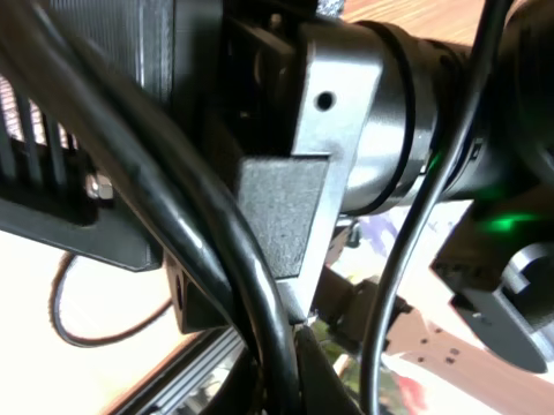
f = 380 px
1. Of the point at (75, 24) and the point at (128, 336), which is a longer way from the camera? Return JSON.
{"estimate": "point at (128, 336)"}
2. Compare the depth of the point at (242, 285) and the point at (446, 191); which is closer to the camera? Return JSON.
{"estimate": "point at (242, 285)"}
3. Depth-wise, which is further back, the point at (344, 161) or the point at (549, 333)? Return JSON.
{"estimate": "point at (549, 333)"}
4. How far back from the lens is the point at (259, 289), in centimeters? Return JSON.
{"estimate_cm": 6.1}
